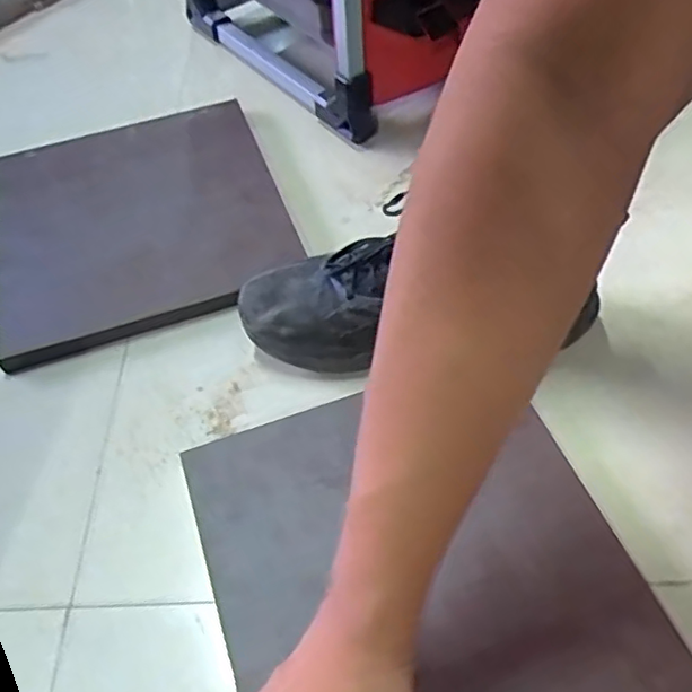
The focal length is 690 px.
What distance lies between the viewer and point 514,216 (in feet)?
0.842

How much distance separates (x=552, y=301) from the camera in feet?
0.916

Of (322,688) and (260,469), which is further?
(260,469)

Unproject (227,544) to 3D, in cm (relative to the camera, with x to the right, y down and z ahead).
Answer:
(-8.0, 13.5, 46.6)

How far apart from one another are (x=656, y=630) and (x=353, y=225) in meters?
0.436

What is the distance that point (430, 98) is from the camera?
2.469 ft

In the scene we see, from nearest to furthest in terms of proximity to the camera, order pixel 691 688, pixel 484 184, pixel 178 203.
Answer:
1. pixel 484 184
2. pixel 691 688
3. pixel 178 203

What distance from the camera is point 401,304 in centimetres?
29.0

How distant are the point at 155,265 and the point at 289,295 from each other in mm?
173

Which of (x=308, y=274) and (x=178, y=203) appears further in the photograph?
(x=178, y=203)

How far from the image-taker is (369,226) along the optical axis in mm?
688

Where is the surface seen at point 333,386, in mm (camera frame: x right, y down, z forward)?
(-10, 33, 558)

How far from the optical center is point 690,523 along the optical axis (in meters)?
0.476

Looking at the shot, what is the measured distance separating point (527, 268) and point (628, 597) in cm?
27.2

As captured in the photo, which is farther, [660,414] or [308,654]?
[660,414]

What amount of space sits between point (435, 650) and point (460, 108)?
313mm

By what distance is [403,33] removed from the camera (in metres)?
0.682

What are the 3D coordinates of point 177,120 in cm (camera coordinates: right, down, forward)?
(-19.1, -25.6, 77.7)

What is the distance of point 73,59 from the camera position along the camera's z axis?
994 millimetres

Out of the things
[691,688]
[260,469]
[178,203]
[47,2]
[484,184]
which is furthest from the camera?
[47,2]

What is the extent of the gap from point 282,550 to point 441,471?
0.203 meters

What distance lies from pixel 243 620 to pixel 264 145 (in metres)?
0.514

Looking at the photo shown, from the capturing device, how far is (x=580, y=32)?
22.8 centimetres
